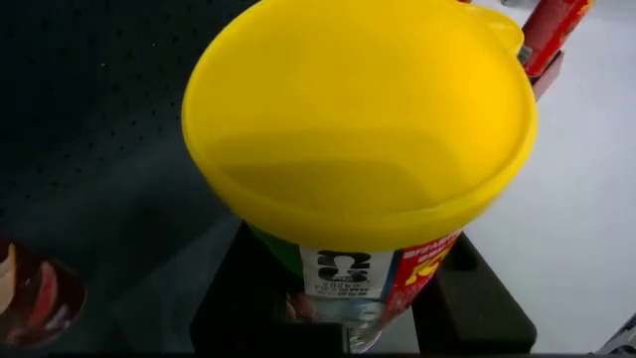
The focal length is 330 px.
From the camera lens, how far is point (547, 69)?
54.3 cm

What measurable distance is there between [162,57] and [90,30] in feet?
0.249

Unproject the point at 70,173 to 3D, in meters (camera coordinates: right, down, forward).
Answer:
(-0.276, -0.011, 0.366)

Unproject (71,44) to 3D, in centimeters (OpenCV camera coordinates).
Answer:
(-23.2, -13.2, 30.9)

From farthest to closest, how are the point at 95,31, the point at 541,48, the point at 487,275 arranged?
the point at 541,48 > the point at 95,31 > the point at 487,275

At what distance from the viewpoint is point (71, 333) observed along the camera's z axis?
275 millimetres

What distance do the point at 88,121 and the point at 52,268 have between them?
6.82 inches

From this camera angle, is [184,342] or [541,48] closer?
[184,342]

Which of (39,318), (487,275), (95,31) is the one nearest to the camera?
(487,275)

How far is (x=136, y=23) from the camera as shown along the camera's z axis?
34.1 centimetres

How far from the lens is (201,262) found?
32.0cm

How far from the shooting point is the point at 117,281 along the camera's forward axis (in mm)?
304

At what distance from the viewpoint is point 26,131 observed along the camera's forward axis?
320 millimetres

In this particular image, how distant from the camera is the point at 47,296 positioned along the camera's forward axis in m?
0.246

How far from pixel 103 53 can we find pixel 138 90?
0.175 ft

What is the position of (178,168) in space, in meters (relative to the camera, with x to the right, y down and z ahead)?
(-0.164, -0.017, 0.392)

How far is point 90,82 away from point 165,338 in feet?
0.878

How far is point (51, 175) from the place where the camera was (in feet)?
1.162

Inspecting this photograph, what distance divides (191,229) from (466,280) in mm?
314

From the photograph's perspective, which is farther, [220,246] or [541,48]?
[541,48]

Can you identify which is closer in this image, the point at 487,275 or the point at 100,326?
the point at 487,275

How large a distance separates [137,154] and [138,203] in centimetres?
7.7

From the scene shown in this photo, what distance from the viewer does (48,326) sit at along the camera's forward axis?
257 mm
